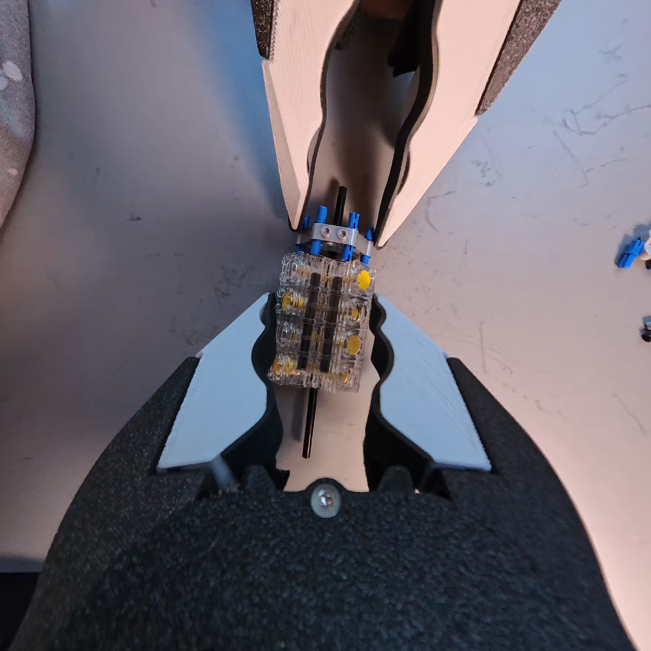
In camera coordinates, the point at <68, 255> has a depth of 160 millimeters.
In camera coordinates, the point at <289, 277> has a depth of 138 millimeters.
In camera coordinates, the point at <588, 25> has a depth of 153 millimeters.
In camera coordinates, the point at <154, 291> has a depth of 161 millimeters.
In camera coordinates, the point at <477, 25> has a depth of 88 millimeters.
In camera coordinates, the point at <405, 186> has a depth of 121 millimeters.
